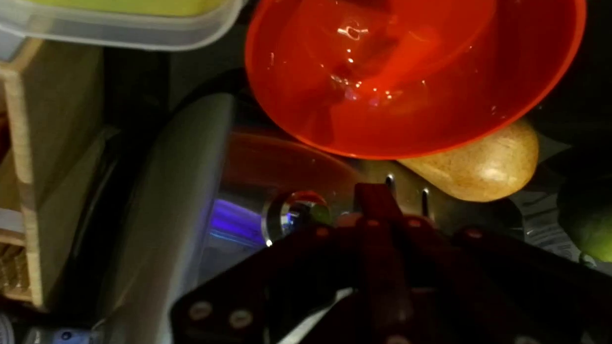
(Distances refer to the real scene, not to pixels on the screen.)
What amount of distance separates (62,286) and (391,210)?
31.9 centimetres

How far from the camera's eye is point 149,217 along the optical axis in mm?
199

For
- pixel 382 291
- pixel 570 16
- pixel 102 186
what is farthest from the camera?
pixel 102 186

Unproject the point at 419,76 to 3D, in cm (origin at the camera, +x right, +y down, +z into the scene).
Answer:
(6.5, -5.5, 20.6)

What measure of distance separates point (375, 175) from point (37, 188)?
18.7cm

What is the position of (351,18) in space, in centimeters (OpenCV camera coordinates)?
(2.4, -8.1, 19.1)

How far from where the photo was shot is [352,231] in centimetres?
12.8

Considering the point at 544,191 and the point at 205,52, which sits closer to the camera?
the point at 205,52

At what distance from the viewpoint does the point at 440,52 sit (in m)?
0.20

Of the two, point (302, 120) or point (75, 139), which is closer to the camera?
point (302, 120)

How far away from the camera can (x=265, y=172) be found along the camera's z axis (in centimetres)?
19.5

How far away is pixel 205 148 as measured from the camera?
0.616 feet

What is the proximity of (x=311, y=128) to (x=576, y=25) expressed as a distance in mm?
124

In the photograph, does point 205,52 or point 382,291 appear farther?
point 205,52

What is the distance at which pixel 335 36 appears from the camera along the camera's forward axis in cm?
19.8

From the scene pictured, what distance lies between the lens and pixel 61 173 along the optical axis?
0.726 feet

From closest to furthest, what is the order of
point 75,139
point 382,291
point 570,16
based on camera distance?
point 382,291
point 570,16
point 75,139

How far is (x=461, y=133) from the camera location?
191mm

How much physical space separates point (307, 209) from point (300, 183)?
19 mm

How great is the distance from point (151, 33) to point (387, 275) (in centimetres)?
12.0

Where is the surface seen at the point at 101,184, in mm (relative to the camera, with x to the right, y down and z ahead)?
(-169, 10, 301)

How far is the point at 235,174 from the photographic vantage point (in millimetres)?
187

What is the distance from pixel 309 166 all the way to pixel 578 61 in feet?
0.54
